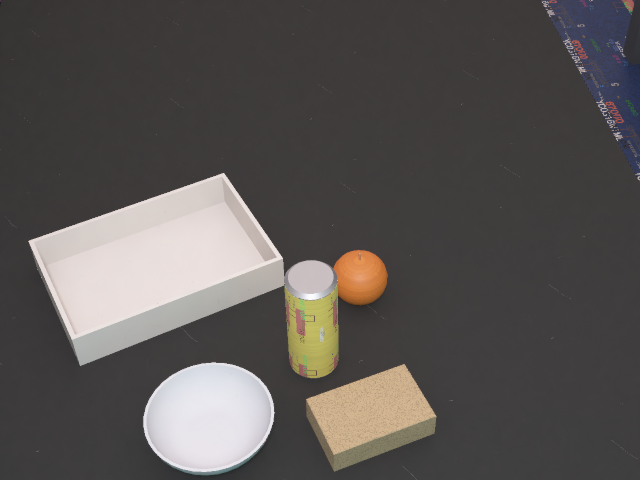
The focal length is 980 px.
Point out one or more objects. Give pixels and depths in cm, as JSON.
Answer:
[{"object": "bowl", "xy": [209, 418], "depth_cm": 101.0}, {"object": "tray", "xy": [155, 266], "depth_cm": 116.4}]

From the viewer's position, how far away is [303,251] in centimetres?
118.1

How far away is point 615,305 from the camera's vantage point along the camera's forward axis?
1.111 m

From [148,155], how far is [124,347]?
1.073ft

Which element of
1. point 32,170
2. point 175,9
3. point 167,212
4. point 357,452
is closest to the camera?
point 357,452

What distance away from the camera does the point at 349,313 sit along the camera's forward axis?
1.111 m

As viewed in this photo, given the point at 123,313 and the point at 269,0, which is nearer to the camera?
the point at 123,313

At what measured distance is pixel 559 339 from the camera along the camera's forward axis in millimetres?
1079

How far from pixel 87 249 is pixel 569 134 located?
0.650 m

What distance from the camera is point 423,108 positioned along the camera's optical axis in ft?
4.501

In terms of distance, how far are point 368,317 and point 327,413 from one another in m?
0.161

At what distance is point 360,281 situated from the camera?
1.079m

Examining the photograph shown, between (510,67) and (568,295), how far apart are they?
44.4cm

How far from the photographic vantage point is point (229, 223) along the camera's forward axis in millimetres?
1213

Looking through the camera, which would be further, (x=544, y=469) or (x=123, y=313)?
(x=123, y=313)

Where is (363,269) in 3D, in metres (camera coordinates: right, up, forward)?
(0.048, -0.032, 1.082)

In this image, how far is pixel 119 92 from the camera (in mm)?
1412

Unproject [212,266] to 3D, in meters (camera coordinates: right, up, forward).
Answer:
(-0.127, -0.031, 1.162)
